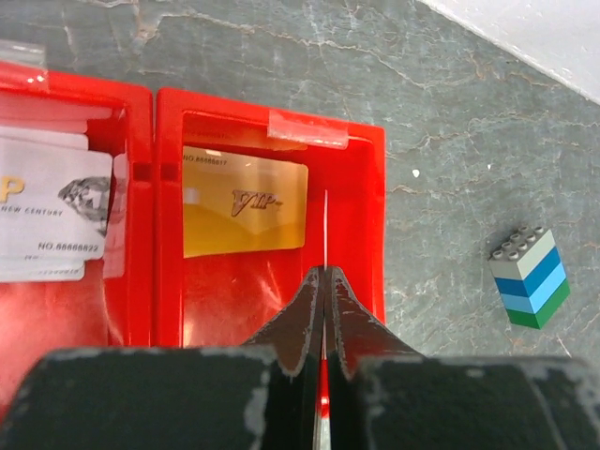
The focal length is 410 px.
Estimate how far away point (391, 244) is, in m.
0.33
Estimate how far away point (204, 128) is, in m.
0.19
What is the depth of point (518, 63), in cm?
42.1
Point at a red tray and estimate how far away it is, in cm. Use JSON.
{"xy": [223, 292], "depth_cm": 25.5}
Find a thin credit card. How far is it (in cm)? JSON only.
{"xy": [16, 191], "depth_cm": 18.6}
